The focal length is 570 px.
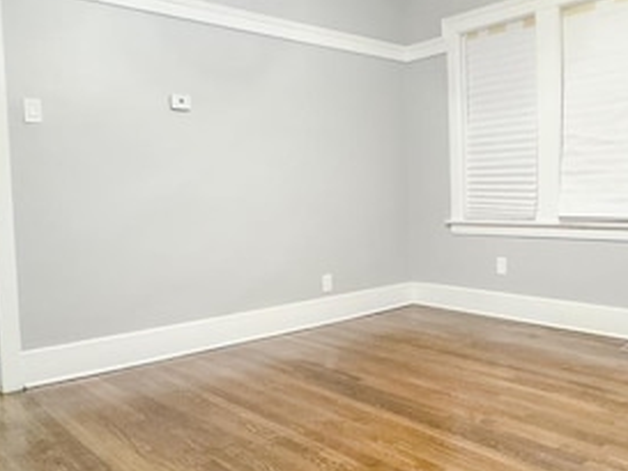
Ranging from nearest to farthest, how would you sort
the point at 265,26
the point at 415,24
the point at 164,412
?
the point at 164,412 < the point at 265,26 < the point at 415,24

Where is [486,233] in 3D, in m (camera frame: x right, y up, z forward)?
(1.39, 0.02, 4.31)

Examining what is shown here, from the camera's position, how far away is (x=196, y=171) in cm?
379

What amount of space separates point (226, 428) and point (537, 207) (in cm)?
266

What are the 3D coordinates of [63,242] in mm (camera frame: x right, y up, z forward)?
(-1328, -28, 3351)

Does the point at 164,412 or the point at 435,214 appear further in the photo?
the point at 435,214

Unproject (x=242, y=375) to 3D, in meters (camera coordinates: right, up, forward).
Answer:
(-0.36, -0.77, 3.27)

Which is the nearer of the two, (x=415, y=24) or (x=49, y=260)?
(x=49, y=260)

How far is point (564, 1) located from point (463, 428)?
2931mm

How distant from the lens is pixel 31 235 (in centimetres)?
325

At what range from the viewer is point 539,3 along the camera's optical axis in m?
3.75

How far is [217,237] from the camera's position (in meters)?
3.90

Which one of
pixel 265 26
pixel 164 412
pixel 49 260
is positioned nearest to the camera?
pixel 164 412

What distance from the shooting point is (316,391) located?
9.61ft

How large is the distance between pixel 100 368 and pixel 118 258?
0.63 meters

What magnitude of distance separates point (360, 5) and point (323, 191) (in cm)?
157

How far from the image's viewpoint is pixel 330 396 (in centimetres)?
285

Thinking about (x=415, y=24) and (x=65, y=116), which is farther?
(x=415, y=24)

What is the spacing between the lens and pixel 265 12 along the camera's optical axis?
4025 mm

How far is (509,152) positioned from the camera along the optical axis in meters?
4.12

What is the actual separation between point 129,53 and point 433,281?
2.87 m

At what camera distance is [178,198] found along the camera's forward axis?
373 cm

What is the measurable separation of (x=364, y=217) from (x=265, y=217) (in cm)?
95
